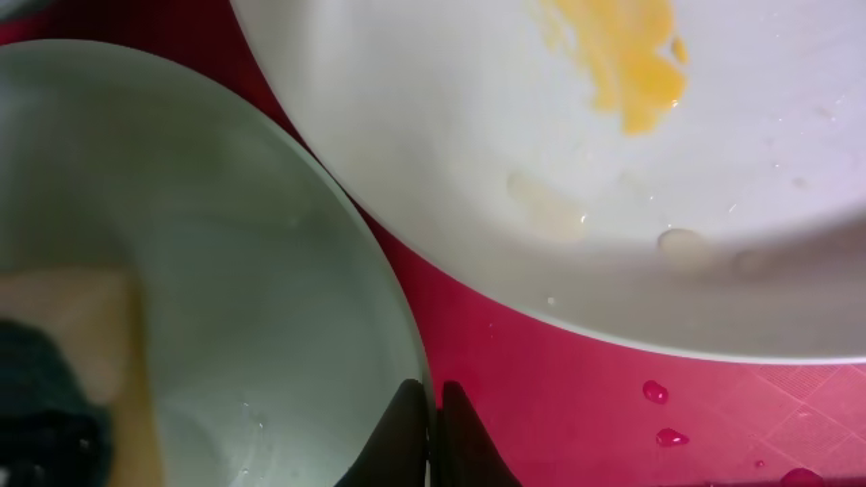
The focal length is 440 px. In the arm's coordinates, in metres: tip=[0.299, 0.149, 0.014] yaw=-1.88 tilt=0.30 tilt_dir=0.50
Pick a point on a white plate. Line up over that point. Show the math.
White plate: at (543, 161)
Going straight down, the gripper lands at: (446, 357)
Gap right in the image ~ 0.021 m
Gap up in the image ~ 0.051 m
Image right, in the arm's axes = (cos(yaw), sin(yaw)) = (cos(-1.88), sin(-1.88)) = (-0.304, -0.953)
Image up, in the arm's axes = (-sin(yaw), cos(yaw)) = (0.953, -0.304)
Move = gap right * image right + gap up * image up = 0.021 * (-0.304, -0.953) + 0.051 * (0.953, -0.304) = (0.042, -0.036) m
Goal = tip + move = (0.299, 0.149) + (0.042, -0.036) = (0.341, 0.113) m
Distance to move = sqrt(0.042**2 + (-0.036)**2) = 0.055 m
Already lined up (within 0.02 m)? 0.055 >= 0.02, so no
